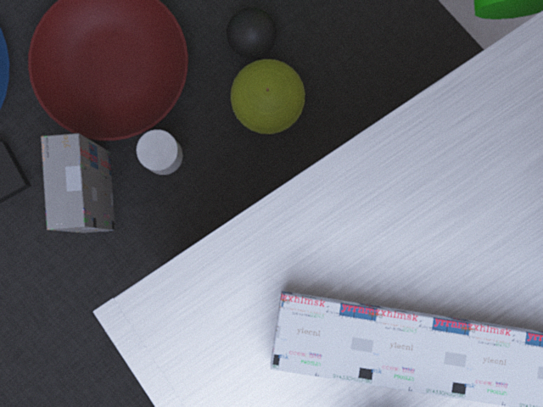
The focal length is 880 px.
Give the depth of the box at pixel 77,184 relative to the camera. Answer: About 33.3 inches.
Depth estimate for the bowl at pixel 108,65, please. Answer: About 39.9 inches.
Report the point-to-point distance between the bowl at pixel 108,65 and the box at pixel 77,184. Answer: About 8.6 inches.
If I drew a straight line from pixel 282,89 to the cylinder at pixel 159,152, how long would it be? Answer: About 5.9 inches.
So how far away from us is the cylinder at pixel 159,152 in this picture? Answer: About 37.7 inches.
